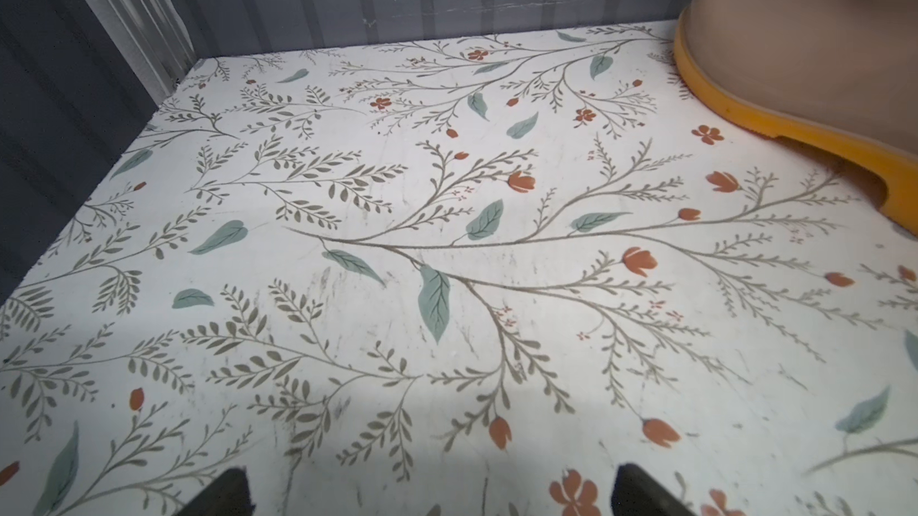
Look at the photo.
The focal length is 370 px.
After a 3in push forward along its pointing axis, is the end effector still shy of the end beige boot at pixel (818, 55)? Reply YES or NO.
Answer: YES
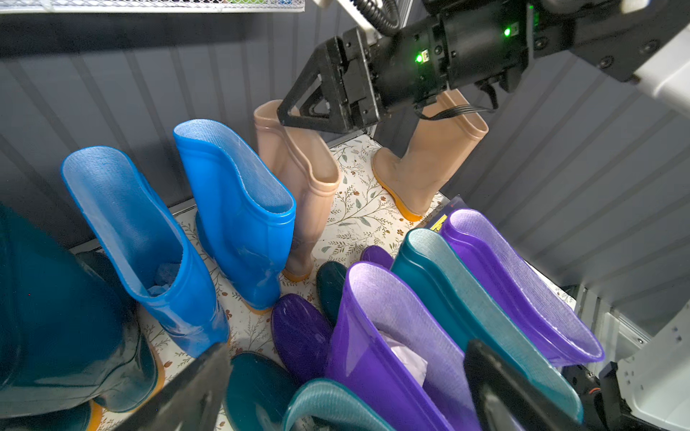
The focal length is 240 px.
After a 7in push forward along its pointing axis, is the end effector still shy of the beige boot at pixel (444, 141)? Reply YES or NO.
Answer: YES
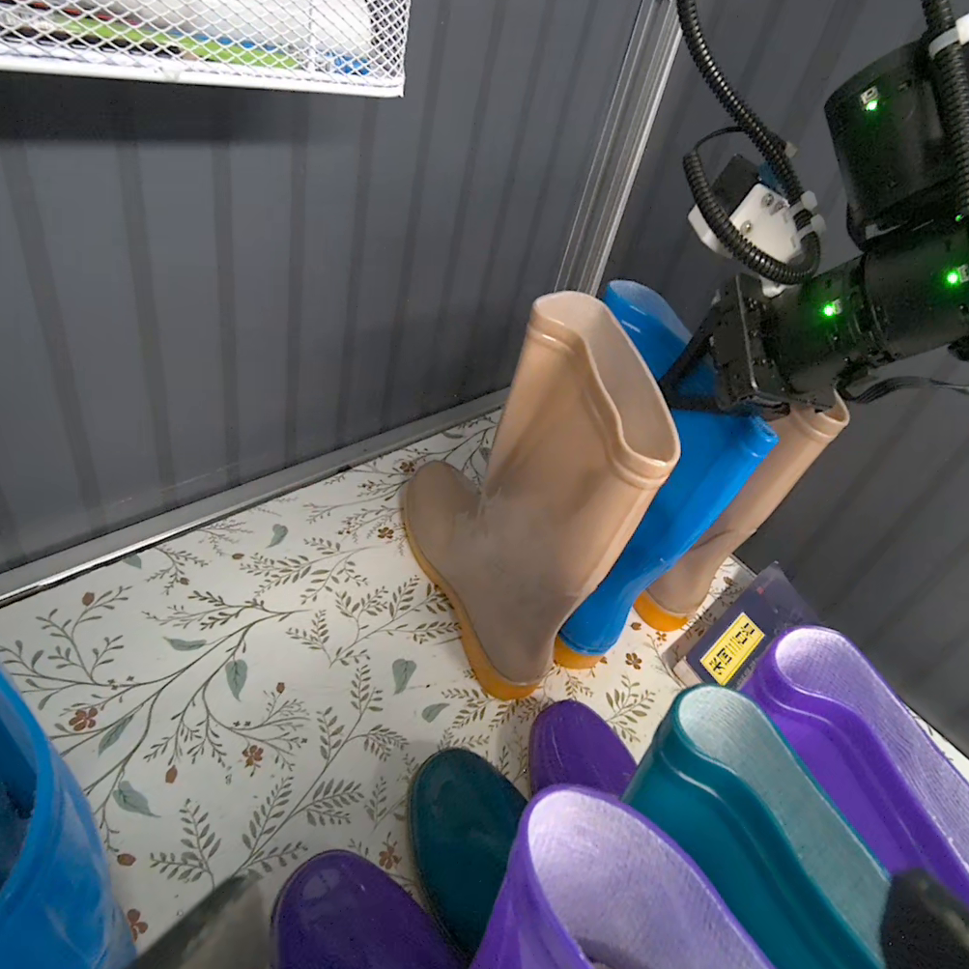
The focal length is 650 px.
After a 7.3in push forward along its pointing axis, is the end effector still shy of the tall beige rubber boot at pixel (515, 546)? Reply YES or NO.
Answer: YES
